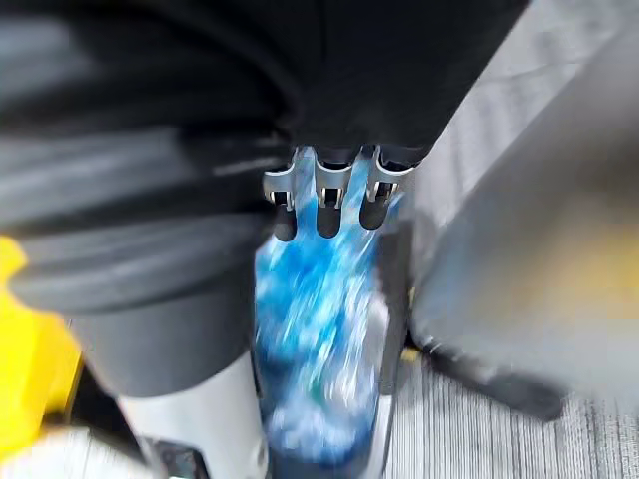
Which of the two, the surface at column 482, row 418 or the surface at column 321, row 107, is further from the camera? the surface at column 482, row 418
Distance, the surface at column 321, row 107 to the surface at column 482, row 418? roughly 54.1 cm
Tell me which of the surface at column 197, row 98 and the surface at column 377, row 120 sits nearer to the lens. the surface at column 197, row 98
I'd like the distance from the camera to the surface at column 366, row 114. roughly 7.0 cm
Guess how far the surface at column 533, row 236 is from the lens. roughly 13.8 cm
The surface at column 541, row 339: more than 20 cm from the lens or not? no
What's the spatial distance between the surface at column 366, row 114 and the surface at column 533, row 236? roughly 11.5 cm
